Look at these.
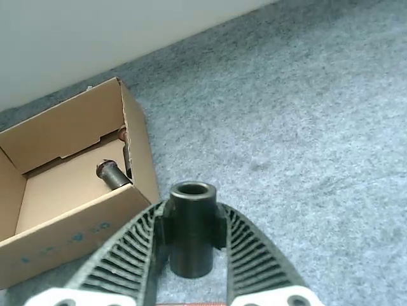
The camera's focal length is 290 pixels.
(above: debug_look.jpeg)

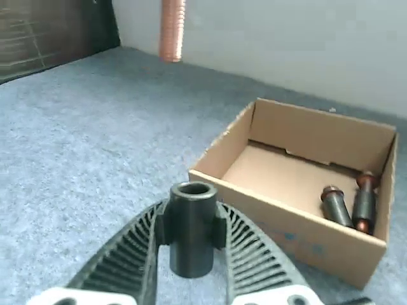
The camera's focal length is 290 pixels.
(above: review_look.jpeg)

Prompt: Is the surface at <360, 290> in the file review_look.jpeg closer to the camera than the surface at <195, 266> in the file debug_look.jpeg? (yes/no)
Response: no

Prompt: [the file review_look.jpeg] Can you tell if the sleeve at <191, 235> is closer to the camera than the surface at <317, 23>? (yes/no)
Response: yes

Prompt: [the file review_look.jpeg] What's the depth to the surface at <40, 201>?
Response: approx. 29.7 cm

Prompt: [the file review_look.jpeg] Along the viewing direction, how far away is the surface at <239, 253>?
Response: approx. 9.0 cm

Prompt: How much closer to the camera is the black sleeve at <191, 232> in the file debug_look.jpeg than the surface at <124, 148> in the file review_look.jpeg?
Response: 26.6 cm

